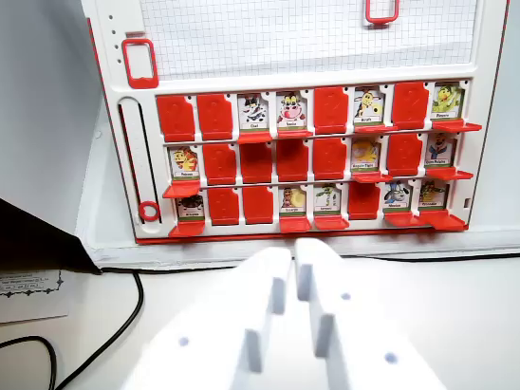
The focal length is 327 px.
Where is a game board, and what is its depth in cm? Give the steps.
Position in the image: (294, 166)
Edge pixels: (111, 121), (486, 121)
Size in the image = 486 - 111 = 375 px
Actual size ≈ 30.7 cm
Depth = focal length · actual size / size in the image = 327 · 30.7 / 375 = 26.8 cm
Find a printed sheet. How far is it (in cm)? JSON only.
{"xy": [4, 288], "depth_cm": 30.4}
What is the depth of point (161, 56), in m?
0.254
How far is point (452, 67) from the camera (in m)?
0.257
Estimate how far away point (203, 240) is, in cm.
31.1
